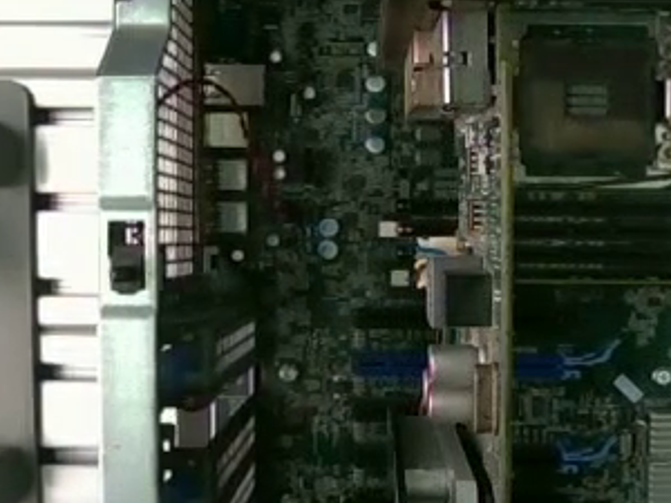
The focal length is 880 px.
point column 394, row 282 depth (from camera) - 0.367 m.
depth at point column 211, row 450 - 0.292 m.
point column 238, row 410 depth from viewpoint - 0.339 m.
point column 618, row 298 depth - 0.380 m.
